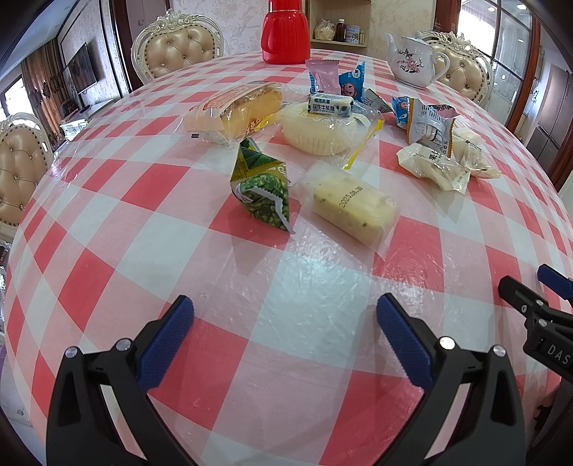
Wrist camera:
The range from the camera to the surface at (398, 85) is 39.4 cm.
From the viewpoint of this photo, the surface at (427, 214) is 15.2 cm away.
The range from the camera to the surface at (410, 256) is 13.0 cm.
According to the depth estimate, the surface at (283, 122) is 18.2 cm from the camera.
